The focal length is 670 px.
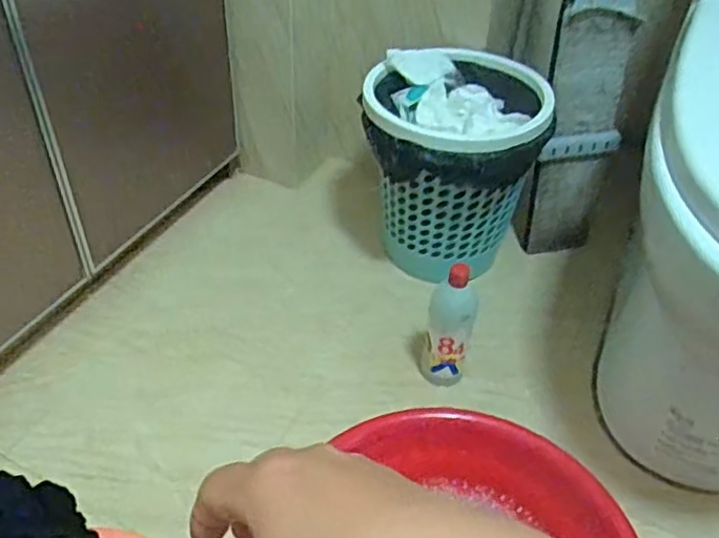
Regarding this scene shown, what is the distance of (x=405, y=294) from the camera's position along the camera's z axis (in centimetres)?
101.7

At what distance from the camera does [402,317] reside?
99.0cm

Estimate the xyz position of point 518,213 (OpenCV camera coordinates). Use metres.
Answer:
(0.256, -0.089, 1.076)

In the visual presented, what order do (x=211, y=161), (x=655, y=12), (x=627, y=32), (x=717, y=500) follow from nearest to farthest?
(x=717, y=500) → (x=627, y=32) → (x=655, y=12) → (x=211, y=161)

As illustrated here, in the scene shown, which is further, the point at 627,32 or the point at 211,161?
the point at 211,161

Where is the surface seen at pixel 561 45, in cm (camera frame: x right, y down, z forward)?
(28.0, -30.9, 92.9)

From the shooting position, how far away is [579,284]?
1050 millimetres

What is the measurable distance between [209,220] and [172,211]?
7.8 centimetres

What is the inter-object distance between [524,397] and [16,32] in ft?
2.48

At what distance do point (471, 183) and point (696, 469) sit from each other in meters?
0.45

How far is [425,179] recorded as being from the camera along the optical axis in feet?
2.99

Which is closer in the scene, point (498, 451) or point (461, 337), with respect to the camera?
point (498, 451)

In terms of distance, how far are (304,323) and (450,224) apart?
0.845 ft

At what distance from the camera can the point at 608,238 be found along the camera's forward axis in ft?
3.47

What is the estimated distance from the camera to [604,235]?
1059 millimetres

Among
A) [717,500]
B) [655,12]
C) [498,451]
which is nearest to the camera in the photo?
[498,451]

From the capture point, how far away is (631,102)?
105.8cm

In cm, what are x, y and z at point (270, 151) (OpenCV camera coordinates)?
(-15.7, -20.7, 118.7)

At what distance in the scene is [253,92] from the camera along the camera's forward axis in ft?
3.67

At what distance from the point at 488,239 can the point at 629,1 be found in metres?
0.37

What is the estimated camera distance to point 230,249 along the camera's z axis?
1.10 meters

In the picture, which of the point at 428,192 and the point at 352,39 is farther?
the point at 352,39

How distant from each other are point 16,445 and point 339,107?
71.7 centimetres
